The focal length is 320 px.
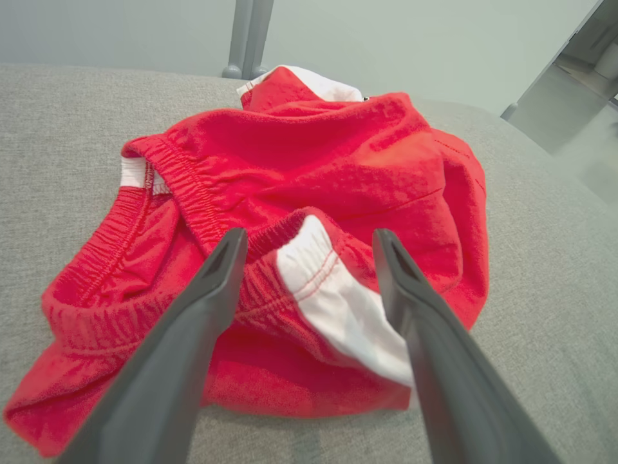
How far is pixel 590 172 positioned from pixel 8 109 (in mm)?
2338

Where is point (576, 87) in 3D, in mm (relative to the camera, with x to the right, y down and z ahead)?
(2716, -1460, 3095)

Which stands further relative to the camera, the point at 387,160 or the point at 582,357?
the point at 582,357

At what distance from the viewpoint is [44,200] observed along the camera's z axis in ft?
0.523

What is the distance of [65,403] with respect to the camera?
0.113m

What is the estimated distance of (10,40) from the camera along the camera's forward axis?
1.335 feet

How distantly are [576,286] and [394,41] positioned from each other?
0.624 metres

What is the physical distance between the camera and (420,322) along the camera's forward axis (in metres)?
0.076

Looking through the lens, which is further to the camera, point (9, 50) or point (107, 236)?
point (9, 50)

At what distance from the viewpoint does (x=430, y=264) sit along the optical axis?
0.505 feet

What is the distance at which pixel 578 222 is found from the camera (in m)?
0.372

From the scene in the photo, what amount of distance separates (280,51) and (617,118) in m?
3.658

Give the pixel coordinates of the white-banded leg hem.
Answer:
[332, 290]

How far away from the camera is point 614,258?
33.9 cm

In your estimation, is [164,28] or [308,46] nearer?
[164,28]

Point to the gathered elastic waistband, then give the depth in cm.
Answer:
[190, 193], 16.1 cm

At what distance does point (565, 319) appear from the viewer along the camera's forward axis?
248mm

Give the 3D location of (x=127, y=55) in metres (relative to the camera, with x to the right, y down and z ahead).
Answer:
(-0.301, -0.292, 0.491)

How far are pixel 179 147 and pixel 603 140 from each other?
9.996 ft
